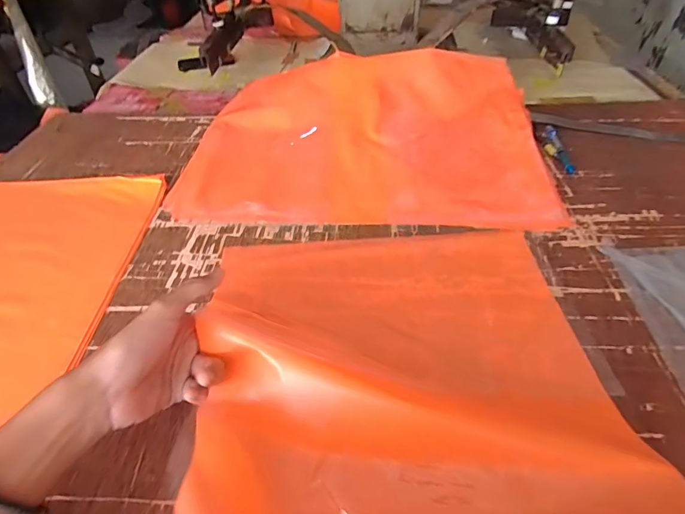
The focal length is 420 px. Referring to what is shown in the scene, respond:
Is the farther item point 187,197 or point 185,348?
point 187,197

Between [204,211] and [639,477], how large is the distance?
20.50 inches

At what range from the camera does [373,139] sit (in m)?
0.66

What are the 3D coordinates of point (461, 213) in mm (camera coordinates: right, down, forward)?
(154, -56, 539)

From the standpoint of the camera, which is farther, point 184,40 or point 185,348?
point 184,40

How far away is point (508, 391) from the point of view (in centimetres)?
35.6

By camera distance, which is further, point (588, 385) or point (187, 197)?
point (187, 197)

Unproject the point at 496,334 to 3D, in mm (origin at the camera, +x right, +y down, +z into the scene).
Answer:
(148, 75, 405)

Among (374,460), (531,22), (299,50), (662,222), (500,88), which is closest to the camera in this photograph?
(374,460)

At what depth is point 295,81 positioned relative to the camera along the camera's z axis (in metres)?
0.75

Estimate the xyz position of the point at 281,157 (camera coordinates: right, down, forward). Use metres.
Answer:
(-0.092, -0.151, 0.634)

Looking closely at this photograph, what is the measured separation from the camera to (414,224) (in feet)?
1.75

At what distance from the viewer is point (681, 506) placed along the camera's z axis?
26.3 centimetres

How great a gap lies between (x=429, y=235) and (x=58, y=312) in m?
0.43

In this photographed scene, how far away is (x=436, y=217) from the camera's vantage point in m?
0.54

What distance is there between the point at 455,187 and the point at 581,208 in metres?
0.16

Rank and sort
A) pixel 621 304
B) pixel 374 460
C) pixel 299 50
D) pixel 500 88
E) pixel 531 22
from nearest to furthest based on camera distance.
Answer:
1. pixel 374 460
2. pixel 621 304
3. pixel 500 88
4. pixel 531 22
5. pixel 299 50

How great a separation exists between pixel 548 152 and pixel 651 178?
13.6 cm

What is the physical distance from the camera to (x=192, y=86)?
35.28 inches

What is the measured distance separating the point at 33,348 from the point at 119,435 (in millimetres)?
161

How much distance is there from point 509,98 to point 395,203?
1.033 feet

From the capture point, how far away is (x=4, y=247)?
0.51 m

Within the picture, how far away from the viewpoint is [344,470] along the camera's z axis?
327 millimetres
